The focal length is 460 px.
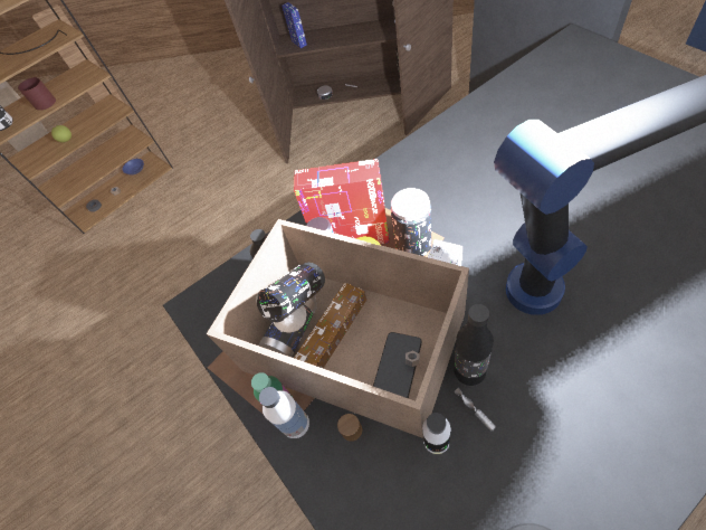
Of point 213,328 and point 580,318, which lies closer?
point 213,328

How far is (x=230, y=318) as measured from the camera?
826 mm

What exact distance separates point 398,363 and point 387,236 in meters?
0.298

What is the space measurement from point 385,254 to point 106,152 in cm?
206.5

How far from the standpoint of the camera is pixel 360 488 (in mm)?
771

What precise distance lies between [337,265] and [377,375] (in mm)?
235

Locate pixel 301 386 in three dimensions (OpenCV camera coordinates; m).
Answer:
(-0.094, 0.220, 0.836)

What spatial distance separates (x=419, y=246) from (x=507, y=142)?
408mm

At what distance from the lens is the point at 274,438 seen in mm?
843

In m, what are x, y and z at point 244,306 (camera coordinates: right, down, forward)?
(-0.199, 0.077, 0.857)

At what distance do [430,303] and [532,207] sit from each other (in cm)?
33.7

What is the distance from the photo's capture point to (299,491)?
78.4 cm

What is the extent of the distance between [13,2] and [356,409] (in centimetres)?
193.5

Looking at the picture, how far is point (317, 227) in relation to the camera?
0.931 m

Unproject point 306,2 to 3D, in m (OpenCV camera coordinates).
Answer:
(-0.229, -1.311, 2.374)

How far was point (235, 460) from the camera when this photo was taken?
5.254 feet

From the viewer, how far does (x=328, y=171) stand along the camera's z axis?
91.4cm

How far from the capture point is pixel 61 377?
1903mm

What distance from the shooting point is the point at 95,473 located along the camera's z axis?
1657mm
